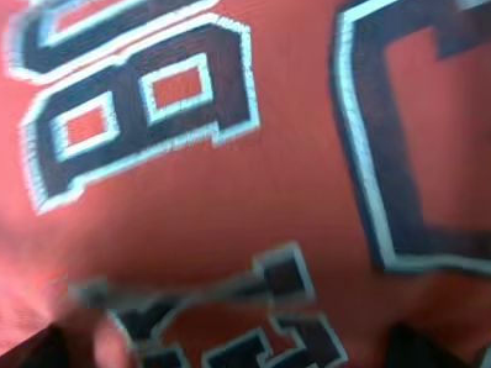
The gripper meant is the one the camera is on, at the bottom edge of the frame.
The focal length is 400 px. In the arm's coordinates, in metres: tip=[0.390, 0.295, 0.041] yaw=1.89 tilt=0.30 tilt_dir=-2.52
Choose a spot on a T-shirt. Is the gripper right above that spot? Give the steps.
T-shirt: at (309, 203)
Where the gripper would land: (223, 348)
Offset right in the image ~ 0.021 m
Offset up in the image ~ 0.037 m
Image right, in the arm's axes = (cos(yaw), sin(yaw)) = (cos(1.89), sin(1.89)) = (-0.314, 0.949)
Image up, in the arm's axes = (-sin(yaw), cos(yaw)) = (-0.949, -0.314)
Move = offset right * image right + offset up * image up = 0.021 * (-0.314, 0.949) + 0.037 * (-0.949, -0.314) = (-0.042, 0.008) m
New position = tip + move = (0.390, 0.295) + (-0.042, 0.008) = (0.348, 0.303) m
Length of the move = sqrt((-0.042)**2 + 0.008**2) = 0.043 m
Lined up (within 0.02 m)? 0.043 >= 0.02, so no
